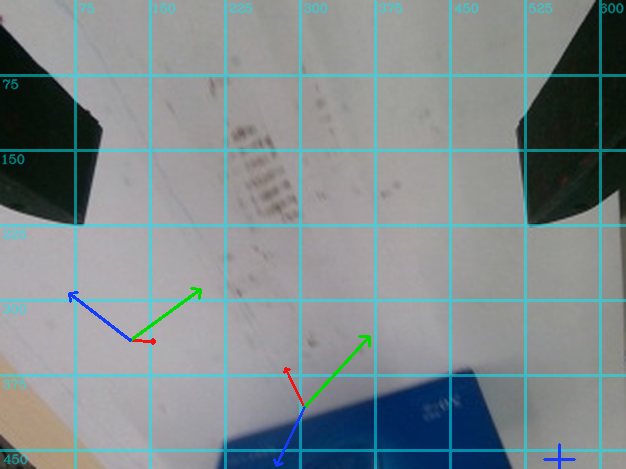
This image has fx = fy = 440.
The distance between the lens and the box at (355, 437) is 0.364 m.
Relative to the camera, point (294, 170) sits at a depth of 0.301 m.
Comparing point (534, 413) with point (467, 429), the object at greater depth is point (534, 413).
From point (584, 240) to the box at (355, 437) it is 0.244 m.
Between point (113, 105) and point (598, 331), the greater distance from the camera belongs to point (598, 331).
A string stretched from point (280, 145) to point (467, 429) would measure 0.256 m.
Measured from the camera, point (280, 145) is 0.295 m away.
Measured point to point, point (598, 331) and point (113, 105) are 0.411 m apart.
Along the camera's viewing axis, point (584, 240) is 0.316 m out.
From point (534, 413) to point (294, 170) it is 0.327 m.
